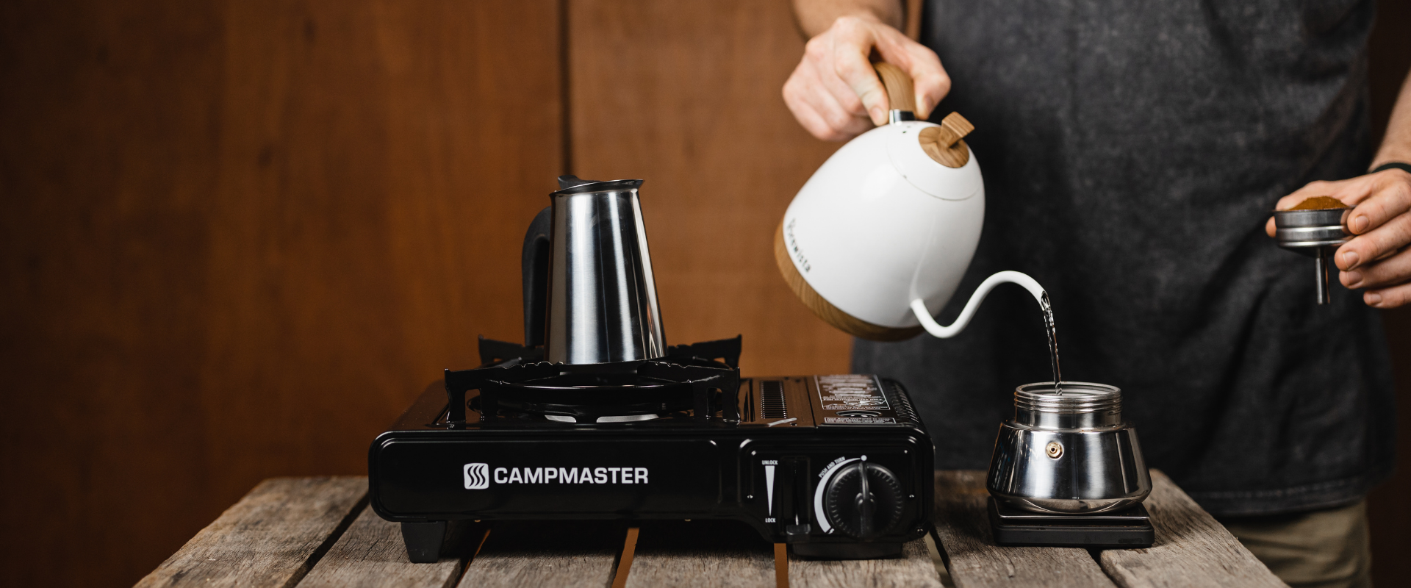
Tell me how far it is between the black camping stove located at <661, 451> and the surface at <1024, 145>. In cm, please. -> 52.7
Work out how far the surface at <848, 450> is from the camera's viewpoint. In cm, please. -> 67.8
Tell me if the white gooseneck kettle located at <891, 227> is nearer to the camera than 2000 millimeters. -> Yes
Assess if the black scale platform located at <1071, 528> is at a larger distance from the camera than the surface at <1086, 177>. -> No
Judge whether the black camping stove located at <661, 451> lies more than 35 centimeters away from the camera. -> Yes
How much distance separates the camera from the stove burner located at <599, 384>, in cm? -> 71.3
